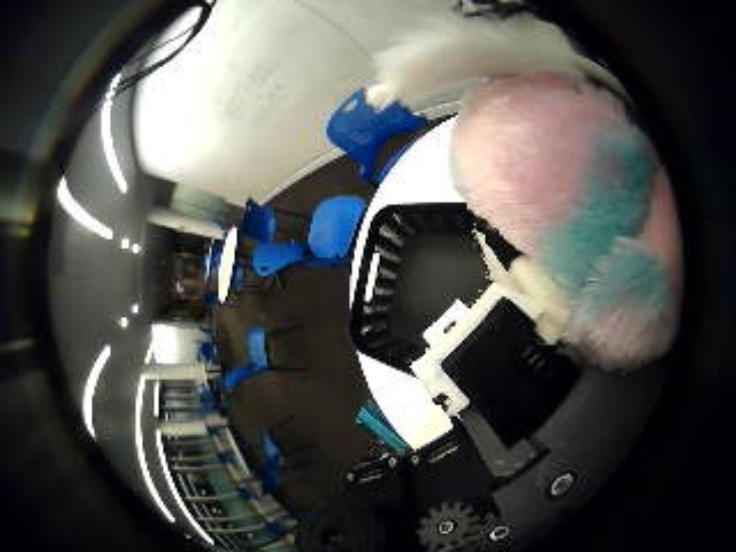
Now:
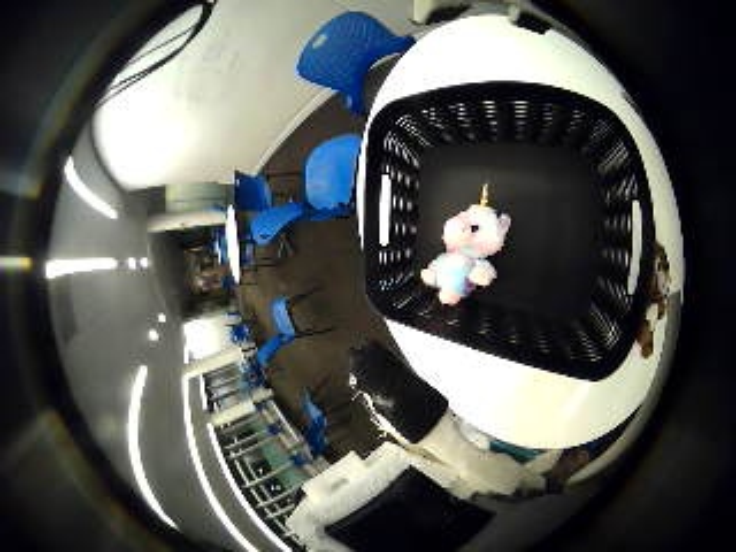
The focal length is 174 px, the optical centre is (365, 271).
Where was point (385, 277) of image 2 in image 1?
[365, 324]
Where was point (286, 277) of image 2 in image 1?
[268, 309]
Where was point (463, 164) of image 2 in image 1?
[434, 250]
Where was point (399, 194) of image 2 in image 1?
[385, 266]
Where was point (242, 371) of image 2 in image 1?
[200, 391]
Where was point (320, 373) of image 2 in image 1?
[283, 412]
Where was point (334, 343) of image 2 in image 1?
[304, 385]
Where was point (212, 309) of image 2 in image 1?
[185, 319]
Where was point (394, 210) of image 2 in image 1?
[379, 278]
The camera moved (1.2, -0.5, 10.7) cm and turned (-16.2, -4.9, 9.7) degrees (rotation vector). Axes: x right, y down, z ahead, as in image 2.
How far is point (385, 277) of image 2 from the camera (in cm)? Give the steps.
In image 1: (365, 324)
Lens distortion: small
With the camera's turn undone = (365, 324) rotated by (16.2, 4.9, -9.7) degrees = (384, 272)
Disparity in y = 272 - 277 = -5 px, too small to triangulate
Depth by eye ≈ 27.5 cm
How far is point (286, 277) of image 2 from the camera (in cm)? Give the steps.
In image 1: (268, 309)
Lens distortion: too large to triangulate
Depth by eye ≈ 254.6 cm
